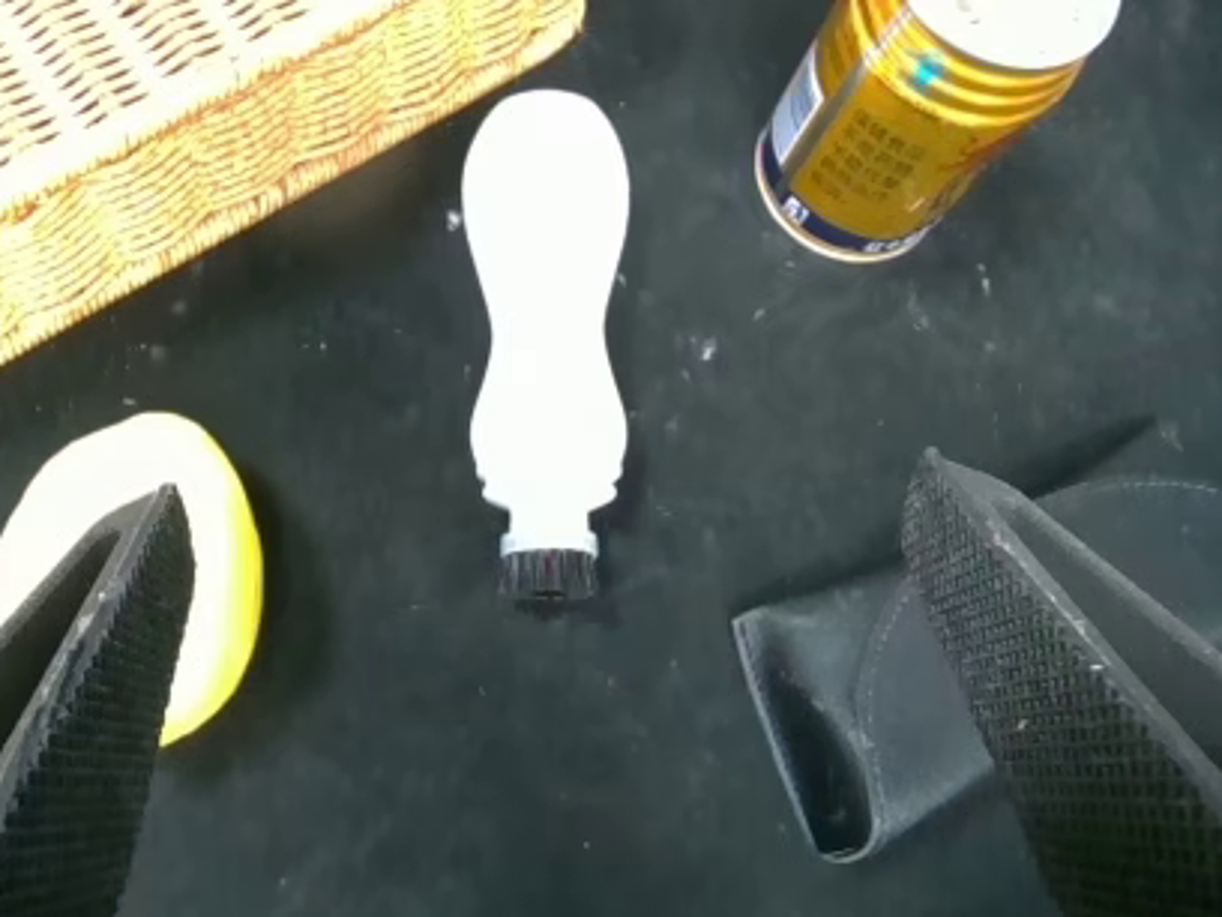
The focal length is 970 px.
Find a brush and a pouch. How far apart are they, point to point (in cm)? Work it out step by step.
Brush: at (543, 271), depth: about 27.9 cm
Pouch: at (938, 720), depth: about 24.9 cm
Gap in the image plane: about 15.9 cm
Depth gap = 27.9 - 24.9 = 3.0 cm
Total distance = sqrt(gap in the image plane^2 + depth gap^2) = sqrt(15.9^2 + 3.0^2) = 16.2 cm
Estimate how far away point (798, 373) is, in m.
0.309
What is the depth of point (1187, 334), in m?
0.323
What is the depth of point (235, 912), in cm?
25.8
